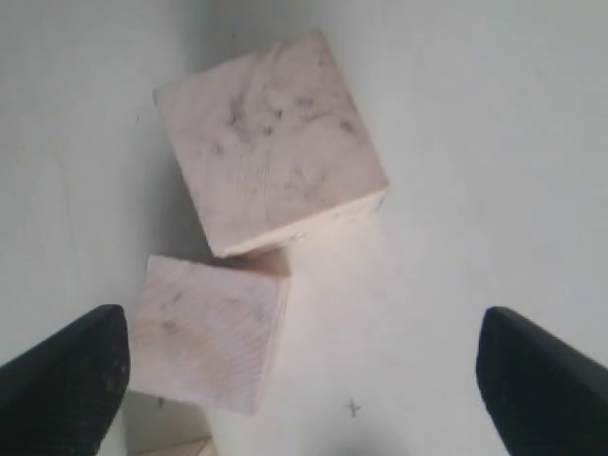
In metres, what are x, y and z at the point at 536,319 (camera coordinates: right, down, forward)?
(0.121, 0.057, 0.246)

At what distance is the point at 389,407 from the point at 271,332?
3.62 inches

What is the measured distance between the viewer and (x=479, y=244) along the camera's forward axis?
0.254m

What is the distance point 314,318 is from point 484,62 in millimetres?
172

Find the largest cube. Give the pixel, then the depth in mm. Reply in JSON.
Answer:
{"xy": [271, 142], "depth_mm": 187}

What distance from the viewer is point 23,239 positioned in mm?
279

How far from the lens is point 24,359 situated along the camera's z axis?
88mm

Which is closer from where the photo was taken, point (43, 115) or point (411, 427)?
point (411, 427)

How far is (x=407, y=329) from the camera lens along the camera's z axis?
0.252 meters

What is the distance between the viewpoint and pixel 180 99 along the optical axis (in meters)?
0.196

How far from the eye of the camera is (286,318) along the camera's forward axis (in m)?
0.258

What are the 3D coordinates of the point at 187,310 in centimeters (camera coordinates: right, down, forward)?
(-4.9, 4.2, 19.8)

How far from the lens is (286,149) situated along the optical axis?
18.6 cm

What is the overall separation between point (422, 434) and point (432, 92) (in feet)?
0.605

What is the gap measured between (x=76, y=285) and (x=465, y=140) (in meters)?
0.236

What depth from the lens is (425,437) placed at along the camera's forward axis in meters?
0.244

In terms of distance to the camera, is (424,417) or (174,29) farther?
(174,29)
